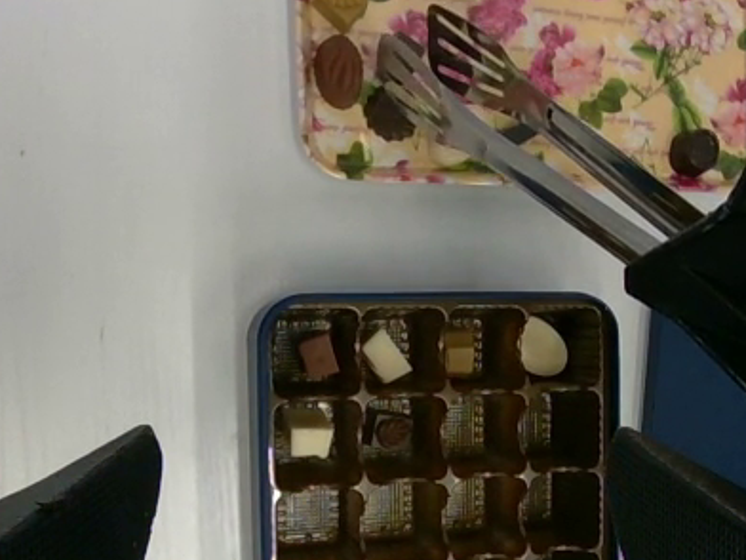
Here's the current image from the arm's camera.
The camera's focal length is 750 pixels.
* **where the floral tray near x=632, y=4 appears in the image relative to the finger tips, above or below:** above
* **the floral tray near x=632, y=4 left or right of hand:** right
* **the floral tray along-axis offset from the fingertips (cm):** 35.8
